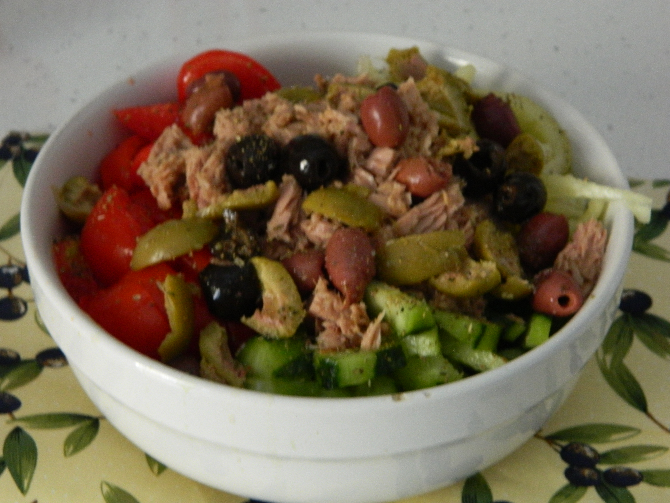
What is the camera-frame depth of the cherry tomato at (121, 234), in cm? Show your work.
Edges: (138, 205), (96, 279)
Physical size across the line of sight ≈ 2.9 cm
Apparent size = sqrt((138 - 96)^2 + (279 - 205)^2) = 85 px
Focal length ≈ 1350 px
Depth = focal length * physical size / apparent size = 1350 * 2.9 / 85 = 46.1 cm
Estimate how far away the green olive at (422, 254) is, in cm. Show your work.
Edges: (377, 267), (467, 252)
Physical size across the line of sight ≈ 3.0 cm
Apparent size = sqrt((467 - 377)^2 + (267 - 252)^2) = 91 px
Depth = focal length * physical size / apparent size = 1350 * 3.0 / 91 = 44.5 cm
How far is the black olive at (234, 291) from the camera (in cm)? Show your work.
Edges: (203, 291), (261, 291)
Physical size across the line of sight ≈ 1.9 cm
Apparent size = 261 - 203 = 58 px
Depth = focal length * physical size / apparent size = 1350 * 1.9 / 58 = 44.2 cm
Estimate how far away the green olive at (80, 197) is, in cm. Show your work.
Edges: (53, 186), (91, 210)
Physical size across the line of sight ≈ 1.6 cm
Apparent size = sqrt((91 - 53)^2 + (210 - 186)^2) = 45 px
Depth = focal length * physical size / apparent size = 1350 * 1.6 / 45 = 48.0 cm
